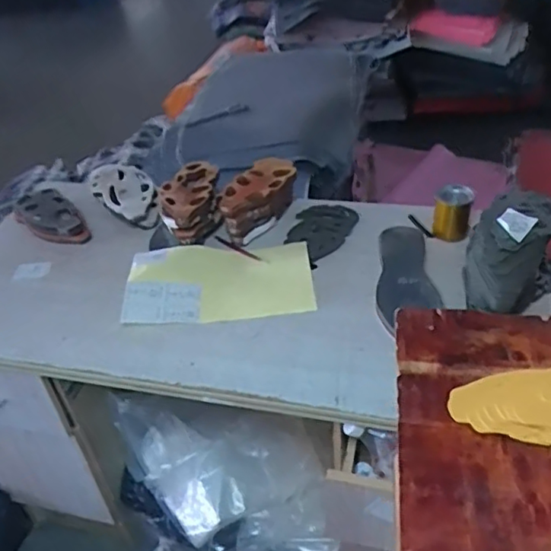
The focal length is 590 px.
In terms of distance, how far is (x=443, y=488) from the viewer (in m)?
0.62

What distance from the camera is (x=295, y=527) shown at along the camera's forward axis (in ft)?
3.88

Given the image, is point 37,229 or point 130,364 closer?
point 130,364

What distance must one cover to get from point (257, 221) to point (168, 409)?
439mm

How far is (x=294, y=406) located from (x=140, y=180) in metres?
0.69

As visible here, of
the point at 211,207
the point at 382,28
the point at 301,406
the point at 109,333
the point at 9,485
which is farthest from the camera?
the point at 382,28

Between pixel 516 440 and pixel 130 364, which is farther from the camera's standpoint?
pixel 130 364

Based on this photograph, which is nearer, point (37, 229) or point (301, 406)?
point (301, 406)

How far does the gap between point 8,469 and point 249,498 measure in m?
0.60

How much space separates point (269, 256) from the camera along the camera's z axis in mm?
1133

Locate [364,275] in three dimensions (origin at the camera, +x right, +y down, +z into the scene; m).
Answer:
(0.168, -0.001, 1.101)

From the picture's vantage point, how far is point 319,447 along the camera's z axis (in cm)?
127.8

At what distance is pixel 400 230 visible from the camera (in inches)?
43.94

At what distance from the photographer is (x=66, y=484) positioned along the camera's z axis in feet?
4.24

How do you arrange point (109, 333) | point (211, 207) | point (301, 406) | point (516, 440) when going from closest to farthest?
point (516, 440) → point (301, 406) → point (109, 333) → point (211, 207)

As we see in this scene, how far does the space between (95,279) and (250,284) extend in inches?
12.29

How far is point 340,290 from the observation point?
1085 millimetres

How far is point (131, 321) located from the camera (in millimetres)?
1034

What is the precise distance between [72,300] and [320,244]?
49.3 cm

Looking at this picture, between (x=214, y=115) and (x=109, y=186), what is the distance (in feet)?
2.24

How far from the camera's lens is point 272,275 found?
1090 millimetres

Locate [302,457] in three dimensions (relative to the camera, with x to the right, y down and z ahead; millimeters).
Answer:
(58, 393, 1270)

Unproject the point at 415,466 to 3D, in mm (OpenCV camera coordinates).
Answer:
(154, 211, 646)
